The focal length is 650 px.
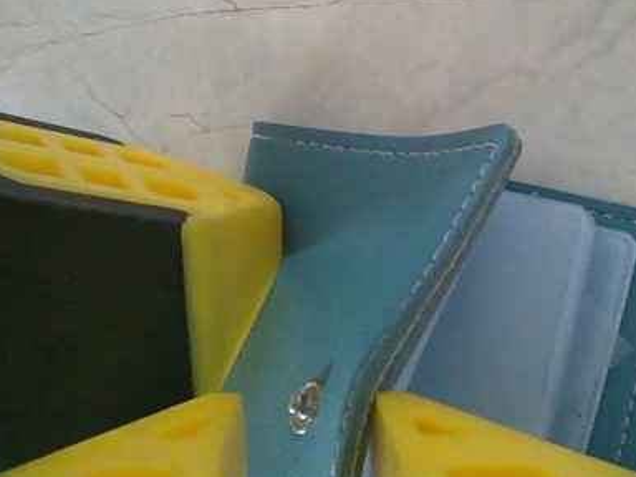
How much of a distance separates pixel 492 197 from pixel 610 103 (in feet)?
0.114

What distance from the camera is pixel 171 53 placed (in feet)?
0.506

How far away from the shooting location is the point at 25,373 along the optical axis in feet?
0.301

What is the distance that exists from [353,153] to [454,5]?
1.52 inches

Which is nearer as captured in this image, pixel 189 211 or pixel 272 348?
pixel 189 211

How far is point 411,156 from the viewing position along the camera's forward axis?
0.121m

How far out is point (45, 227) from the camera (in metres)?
0.086

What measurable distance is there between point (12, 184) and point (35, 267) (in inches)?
0.46

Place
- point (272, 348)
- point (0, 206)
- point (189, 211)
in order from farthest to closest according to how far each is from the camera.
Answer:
point (272, 348), point (189, 211), point (0, 206)

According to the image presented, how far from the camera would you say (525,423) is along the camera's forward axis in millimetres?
125

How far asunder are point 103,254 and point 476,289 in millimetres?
71

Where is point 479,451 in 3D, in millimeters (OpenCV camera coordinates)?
(18, 23, 74)

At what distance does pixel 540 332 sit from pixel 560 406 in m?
0.014

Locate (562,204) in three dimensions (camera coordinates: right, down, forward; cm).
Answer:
(4.6, -0.7, 12.3)

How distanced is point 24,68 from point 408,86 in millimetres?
104

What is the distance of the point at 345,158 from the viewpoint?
0.129 metres

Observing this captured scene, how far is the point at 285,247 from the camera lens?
132mm

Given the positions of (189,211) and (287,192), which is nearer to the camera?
(189,211)

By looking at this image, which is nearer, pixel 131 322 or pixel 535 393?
pixel 131 322

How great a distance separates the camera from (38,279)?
0.288ft

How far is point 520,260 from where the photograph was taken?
0.408 ft

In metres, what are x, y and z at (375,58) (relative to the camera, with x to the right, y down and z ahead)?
(0.012, -0.039, 0.139)

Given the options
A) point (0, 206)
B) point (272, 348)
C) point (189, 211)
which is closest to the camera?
point (0, 206)
